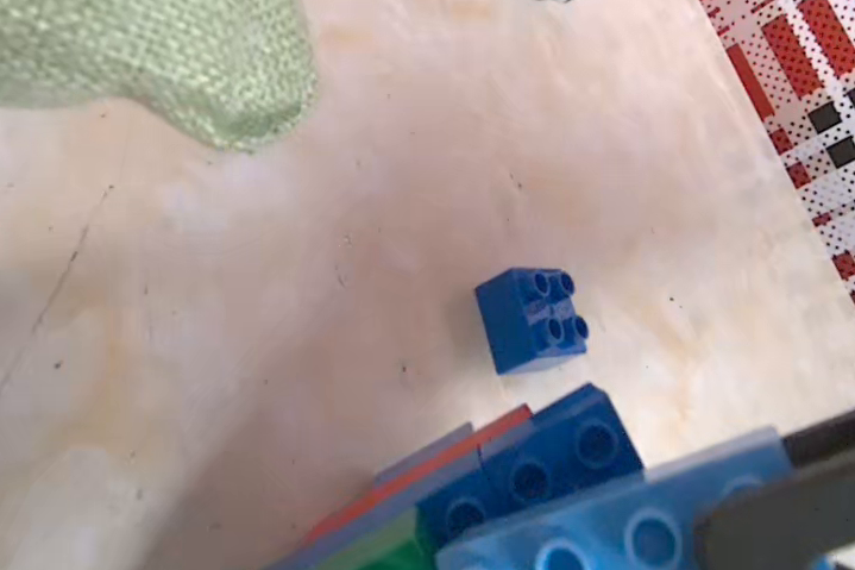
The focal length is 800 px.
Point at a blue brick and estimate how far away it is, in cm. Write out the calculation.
Location: (533, 325)
Edge pixels: (485, 329), (574, 305)
Size in pixels = √((574 - 485)² + (329 - 305)²) = 92 px
True size ≈ 3.5 cm
Depth = focal length × true size / size in pixels = 800 × 3.5 / 92 = 30.4 cm
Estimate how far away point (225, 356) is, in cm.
21.2
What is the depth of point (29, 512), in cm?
16.6
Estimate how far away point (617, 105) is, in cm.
45.0
